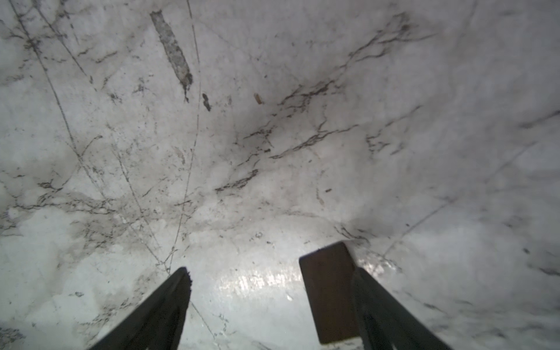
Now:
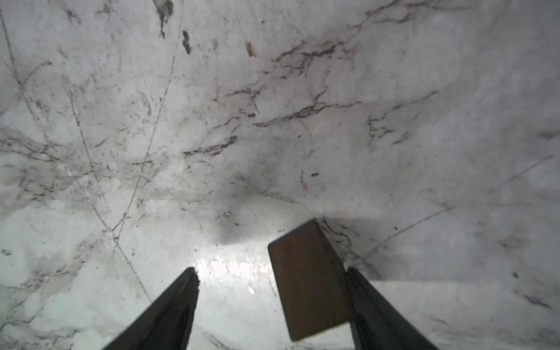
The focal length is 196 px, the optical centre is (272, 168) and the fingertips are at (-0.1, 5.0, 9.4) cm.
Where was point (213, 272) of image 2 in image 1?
[254, 286]
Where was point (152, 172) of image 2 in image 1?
[192, 210]
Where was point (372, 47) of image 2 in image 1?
[359, 80]
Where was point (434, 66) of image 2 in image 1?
[414, 86]
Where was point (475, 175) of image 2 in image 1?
[469, 169]
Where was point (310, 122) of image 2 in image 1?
[317, 148]
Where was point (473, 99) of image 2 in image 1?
[453, 106]
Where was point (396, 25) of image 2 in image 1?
[376, 59]
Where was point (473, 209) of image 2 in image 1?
[474, 198]
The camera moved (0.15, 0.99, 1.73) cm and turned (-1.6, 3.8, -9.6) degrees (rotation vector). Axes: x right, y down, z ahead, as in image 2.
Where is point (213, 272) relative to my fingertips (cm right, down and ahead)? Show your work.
Same point in image 1: (254, 286)
Lens distortion: small
With the camera's turn undone = (254, 286) rotated by (1.6, -3.8, 9.6) degrees = (222, 274)
Shift in x = 222 - 213 = 9 px, too small to triangulate
Depth ≈ 11.3 cm
Right of the camera ≈ -3.4 cm
Down from the camera ≈ 5.6 cm
From the fingertips = (right, down, depth) - fingertips = (-3.4, 5.6, 11.3) - (-0.1, 5.0, 9.4) = (-3.3, 0.6, 1.9) cm
Would the fingertips close on that exact spot? maybe
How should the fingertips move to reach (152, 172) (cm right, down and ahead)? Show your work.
Same point in image 1: (192, 210)
Lens distortion: small
With the camera's turn undone = (192, 210) rotated by (1.6, -3.8, 9.6) degrees = (171, 190)
Shift in x = 171 - 152 = 19 px
Pixels from centre = 171 - 272 = -101 px
Depth = (focal length × move right - pixels from centre × move ahead) / shift = (196 × 0.15 - (-101) × 1.73) / 19 = (29.4 - (-174.73)) / 19 = 204.13 / 19 = 10.7 cm
Right of the camera = (x - centre x) × depth / focal length = (152 - 272) × 10.7 / 196 = -6.6 cm
Down from the camera = (y - centre y) × depth / focal length = (172 - 168) × 10.7 / 196 = 0.2 cm
From the fingertips = (right, down, depth) - fingertips = (-6.6, 0.2, 10.7) - (-0.1, 5.0, 9.4) = (-6.5, -4.8, 1.3) cm
Would the fingertips close on that exact spot? no
